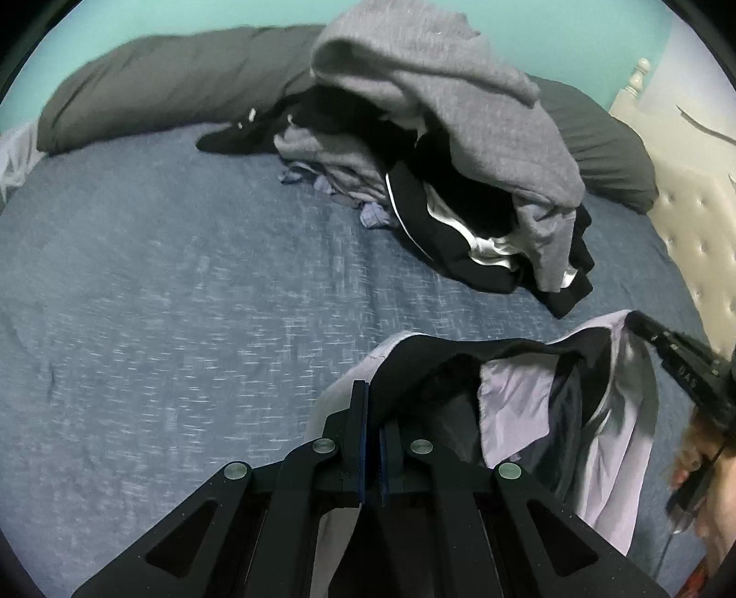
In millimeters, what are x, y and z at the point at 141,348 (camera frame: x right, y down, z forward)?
(-196, 40, 187)

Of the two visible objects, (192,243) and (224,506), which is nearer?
(224,506)

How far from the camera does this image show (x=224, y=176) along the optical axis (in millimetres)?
316

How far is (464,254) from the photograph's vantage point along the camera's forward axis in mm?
296

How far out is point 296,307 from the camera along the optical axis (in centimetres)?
24.8

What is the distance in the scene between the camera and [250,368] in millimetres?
208

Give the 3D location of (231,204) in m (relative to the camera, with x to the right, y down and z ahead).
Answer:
(-0.159, -0.111, 0.293)

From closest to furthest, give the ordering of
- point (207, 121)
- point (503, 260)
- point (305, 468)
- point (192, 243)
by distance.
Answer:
point (305, 468)
point (192, 243)
point (503, 260)
point (207, 121)

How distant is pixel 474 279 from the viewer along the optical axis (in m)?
0.308

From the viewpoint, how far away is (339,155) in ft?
0.988

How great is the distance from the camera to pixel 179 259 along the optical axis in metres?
0.240

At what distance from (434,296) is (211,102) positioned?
520 millimetres

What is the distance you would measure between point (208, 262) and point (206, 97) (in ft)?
1.273

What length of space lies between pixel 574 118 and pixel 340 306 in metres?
0.804

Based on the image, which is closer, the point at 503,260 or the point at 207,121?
the point at 503,260

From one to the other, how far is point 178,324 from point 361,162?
249 mm

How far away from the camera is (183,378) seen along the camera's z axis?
18.7 centimetres

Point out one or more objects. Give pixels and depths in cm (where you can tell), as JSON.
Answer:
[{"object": "waistband", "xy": [461, 356]}, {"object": "bed", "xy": [160, 298], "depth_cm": 21.5}]
